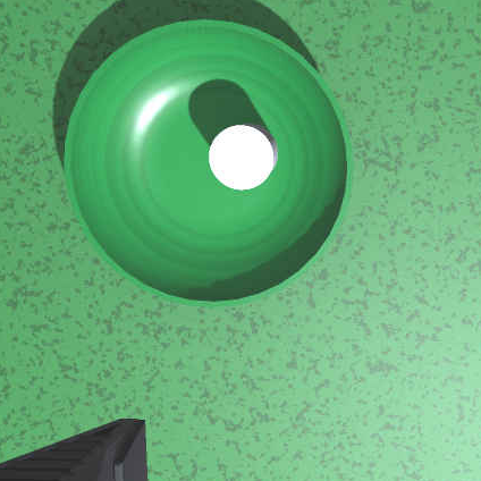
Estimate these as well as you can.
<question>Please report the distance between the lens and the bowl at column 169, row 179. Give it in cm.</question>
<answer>38</answer>
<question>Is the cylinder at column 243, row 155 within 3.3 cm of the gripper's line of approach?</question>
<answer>No.</answer>
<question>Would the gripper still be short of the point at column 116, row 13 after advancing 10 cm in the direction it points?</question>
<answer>Yes.</answer>
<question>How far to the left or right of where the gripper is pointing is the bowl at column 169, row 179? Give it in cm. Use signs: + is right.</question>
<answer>-9</answer>
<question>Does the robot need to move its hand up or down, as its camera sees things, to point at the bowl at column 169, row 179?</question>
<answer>up</answer>
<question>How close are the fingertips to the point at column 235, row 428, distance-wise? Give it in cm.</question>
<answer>28</answer>
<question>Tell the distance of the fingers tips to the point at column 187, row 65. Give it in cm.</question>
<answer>26</answer>
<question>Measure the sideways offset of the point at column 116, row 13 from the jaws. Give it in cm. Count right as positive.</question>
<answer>-11</answer>
